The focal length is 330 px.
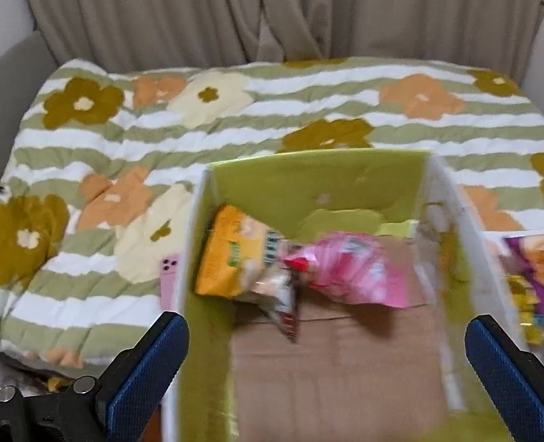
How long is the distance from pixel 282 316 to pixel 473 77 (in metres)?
1.236

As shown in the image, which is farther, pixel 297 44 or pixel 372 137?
pixel 297 44

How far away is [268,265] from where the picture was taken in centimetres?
29.8

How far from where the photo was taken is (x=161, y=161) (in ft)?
2.783

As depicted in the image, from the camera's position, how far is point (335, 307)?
346 millimetres

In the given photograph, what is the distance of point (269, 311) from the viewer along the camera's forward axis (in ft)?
1.082

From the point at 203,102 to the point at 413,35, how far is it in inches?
35.56

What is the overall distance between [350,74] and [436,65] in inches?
14.94

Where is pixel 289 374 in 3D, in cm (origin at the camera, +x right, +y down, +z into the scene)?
(1.3, 15.4, 30.5)

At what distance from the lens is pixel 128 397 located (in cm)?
7.2

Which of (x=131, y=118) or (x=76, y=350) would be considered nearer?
(x=76, y=350)

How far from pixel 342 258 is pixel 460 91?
1010 mm

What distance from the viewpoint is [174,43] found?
123.5 cm

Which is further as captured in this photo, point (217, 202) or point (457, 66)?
point (457, 66)

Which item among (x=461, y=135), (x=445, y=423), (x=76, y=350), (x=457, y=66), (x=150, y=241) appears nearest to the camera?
(x=445, y=423)

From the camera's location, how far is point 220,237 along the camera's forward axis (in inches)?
11.96

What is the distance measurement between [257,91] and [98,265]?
715 millimetres

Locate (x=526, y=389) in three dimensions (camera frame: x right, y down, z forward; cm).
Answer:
(6.2, 4.3, 5.5)

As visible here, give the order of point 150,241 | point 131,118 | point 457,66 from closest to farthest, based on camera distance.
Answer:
point 150,241 → point 131,118 → point 457,66

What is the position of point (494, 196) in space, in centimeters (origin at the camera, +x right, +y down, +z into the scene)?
(52.5, -6.3, 65.3)

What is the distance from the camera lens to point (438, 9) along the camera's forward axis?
3.386ft

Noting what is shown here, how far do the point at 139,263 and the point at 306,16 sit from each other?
3.410 ft

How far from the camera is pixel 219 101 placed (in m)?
0.971
